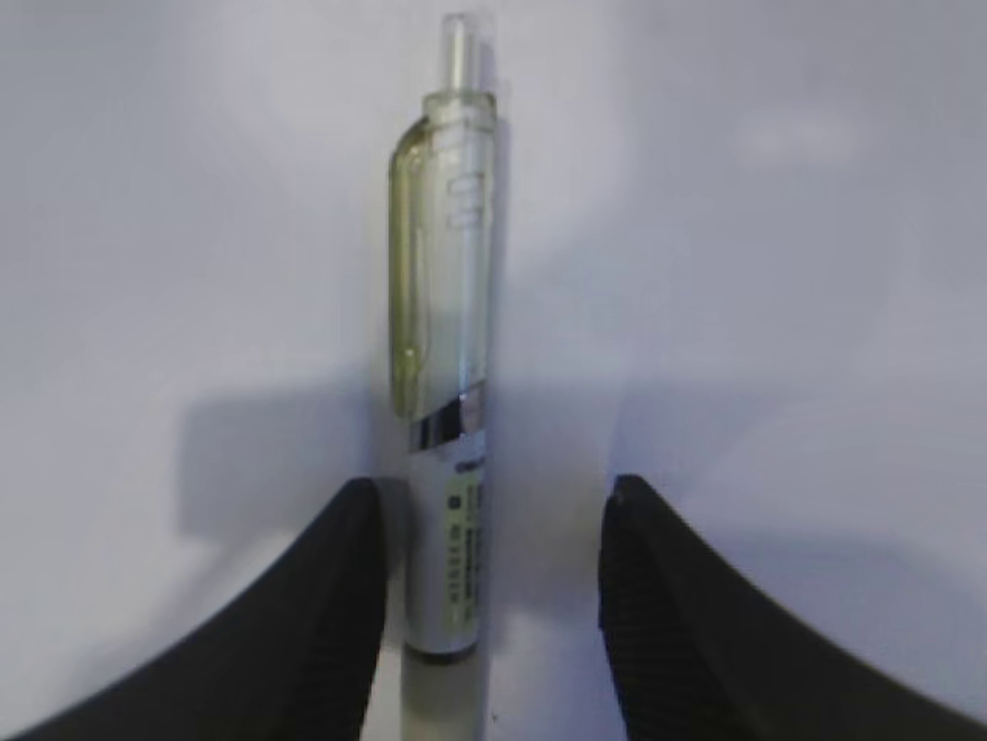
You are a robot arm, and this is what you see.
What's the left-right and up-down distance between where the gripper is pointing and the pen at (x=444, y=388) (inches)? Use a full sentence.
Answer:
The in-plane displacement between the gripper axis and the pen at (x=444, y=388) amounts to 0.3 inches left and 0.8 inches up.
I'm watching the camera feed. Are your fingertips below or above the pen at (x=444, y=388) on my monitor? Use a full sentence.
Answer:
The fingertips appear below the pen at (x=444, y=388) in the photo.
